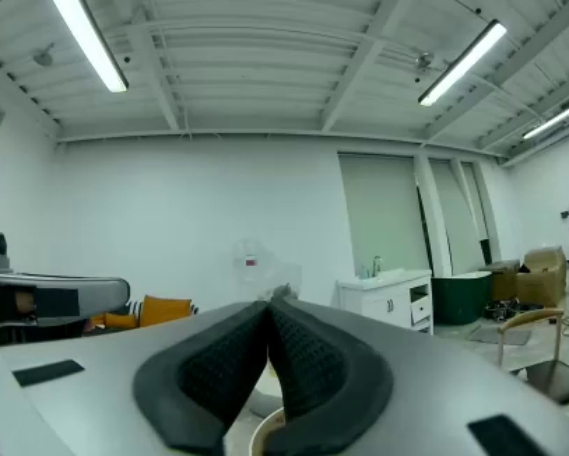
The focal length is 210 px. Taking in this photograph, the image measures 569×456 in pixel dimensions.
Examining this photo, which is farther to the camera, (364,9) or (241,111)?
(241,111)

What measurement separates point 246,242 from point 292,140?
1516mm

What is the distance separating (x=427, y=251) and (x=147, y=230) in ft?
12.458

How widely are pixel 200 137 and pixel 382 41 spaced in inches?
89.51

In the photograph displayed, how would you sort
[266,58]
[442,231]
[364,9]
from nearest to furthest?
1. [364,9]
2. [266,58]
3. [442,231]

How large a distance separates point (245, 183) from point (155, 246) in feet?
4.128

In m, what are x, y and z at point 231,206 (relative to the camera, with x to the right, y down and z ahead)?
(-0.610, -0.242, 2.358)

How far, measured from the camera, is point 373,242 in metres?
2.744

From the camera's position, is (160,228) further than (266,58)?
Yes

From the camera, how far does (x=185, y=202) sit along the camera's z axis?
2.262m

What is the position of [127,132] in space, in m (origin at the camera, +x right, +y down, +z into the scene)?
(-1.944, -1.127, 2.034)

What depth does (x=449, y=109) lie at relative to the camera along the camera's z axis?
2.330m

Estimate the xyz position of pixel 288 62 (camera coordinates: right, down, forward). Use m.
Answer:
(0.059, -1.550, 1.614)

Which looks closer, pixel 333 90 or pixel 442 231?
pixel 333 90

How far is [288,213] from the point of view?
2474 millimetres

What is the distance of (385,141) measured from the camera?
2981mm

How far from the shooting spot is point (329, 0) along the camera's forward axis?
39.68 inches

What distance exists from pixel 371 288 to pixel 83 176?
12.026 ft

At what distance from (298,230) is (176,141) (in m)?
1.902

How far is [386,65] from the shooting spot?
5.399 ft

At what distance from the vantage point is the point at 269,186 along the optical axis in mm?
2483

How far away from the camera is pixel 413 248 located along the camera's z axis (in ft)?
9.422

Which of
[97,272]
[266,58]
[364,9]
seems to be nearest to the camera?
[364,9]
